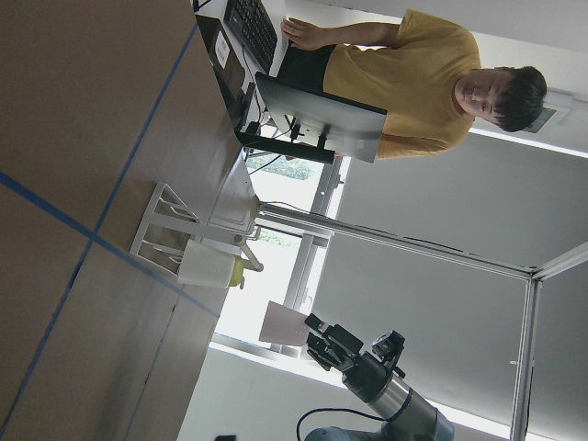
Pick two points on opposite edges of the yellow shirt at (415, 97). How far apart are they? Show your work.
True size ≈ 41.9 cm
Endpoints: (391, 49), (442, 151)
Size in the image = √((442 − 391)² + (151 − 49)²) = 114 px
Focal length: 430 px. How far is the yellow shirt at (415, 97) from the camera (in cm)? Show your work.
Distance from the camera = focal length × true size ÷ size in the image = 430 × 41.9 ÷ 114 = 158.0 cm
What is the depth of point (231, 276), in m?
0.71
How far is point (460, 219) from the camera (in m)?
2.70
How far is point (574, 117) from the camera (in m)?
2.42
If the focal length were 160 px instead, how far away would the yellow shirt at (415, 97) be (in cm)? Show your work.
Distance from the camera = focal length × true size ÷ size in the image = 160 × 41.9 ÷ 114 = 58.8 cm
